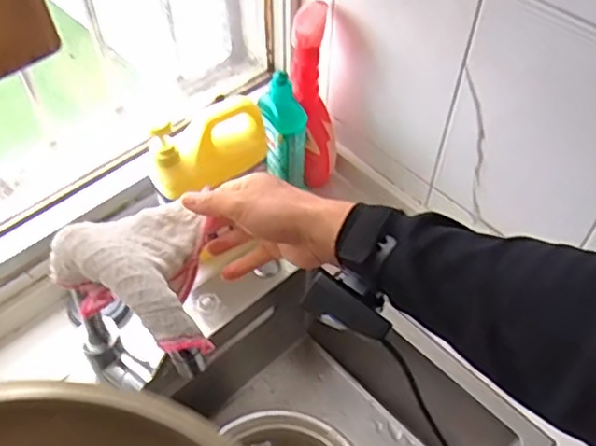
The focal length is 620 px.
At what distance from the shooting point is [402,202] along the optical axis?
904 mm

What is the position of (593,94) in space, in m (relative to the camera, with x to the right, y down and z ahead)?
(0.287, -0.125, 0.612)

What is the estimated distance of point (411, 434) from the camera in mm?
930

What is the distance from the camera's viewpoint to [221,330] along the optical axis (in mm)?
905

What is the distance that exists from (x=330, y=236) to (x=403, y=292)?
72mm

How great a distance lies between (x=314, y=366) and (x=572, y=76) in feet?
1.966

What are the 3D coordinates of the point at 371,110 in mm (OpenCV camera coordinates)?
(100, -154, 851)

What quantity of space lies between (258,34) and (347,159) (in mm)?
241

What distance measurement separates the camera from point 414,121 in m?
0.800

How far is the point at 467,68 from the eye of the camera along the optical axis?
689 millimetres

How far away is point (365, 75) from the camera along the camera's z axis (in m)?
0.820

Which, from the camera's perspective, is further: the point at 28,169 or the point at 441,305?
the point at 28,169

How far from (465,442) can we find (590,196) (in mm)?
389

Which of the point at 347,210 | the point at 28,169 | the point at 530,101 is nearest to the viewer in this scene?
the point at 347,210

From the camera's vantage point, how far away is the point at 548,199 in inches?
28.74

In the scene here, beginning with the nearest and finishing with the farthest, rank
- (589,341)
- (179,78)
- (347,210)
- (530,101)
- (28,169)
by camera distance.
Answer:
(589,341), (347,210), (530,101), (28,169), (179,78)

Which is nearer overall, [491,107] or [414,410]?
[491,107]

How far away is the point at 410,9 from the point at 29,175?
22.01 inches

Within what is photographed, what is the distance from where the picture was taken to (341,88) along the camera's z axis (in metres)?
0.876

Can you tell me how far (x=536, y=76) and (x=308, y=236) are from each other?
32.1 centimetres

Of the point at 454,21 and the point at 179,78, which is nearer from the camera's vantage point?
the point at 454,21

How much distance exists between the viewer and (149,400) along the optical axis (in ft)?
1.184

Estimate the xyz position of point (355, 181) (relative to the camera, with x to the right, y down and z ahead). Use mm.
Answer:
(87, -63, 943)
